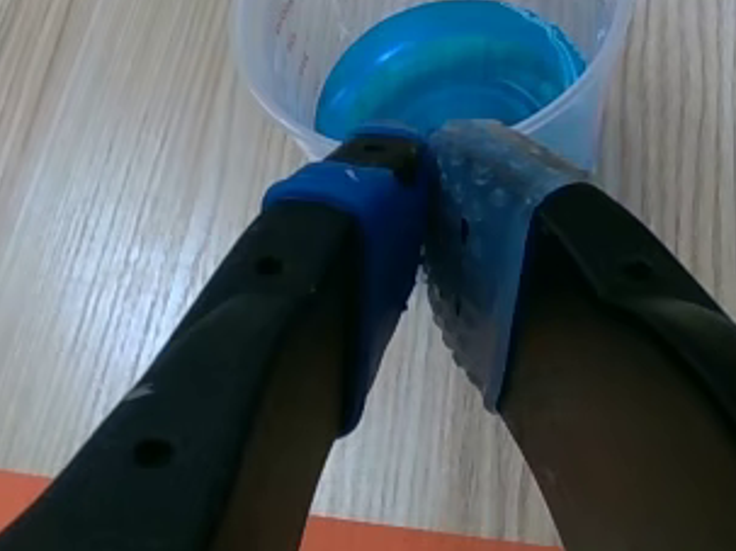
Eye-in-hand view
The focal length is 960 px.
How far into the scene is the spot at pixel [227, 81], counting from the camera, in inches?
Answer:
About 12.8 inches
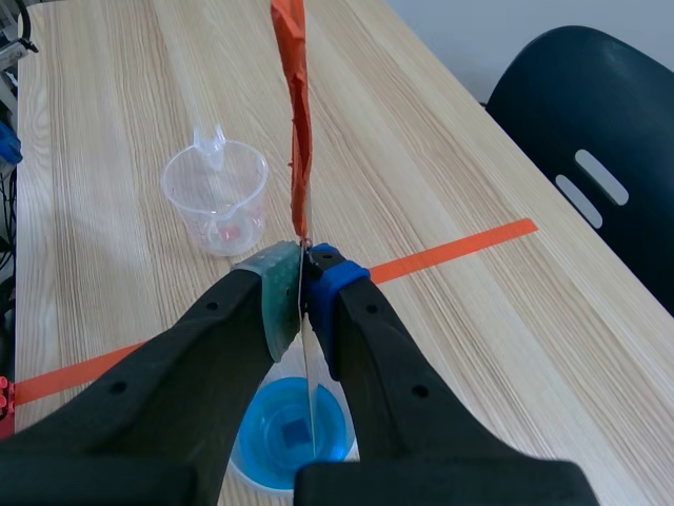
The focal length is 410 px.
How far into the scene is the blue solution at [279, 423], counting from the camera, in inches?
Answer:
About 12.9 inches
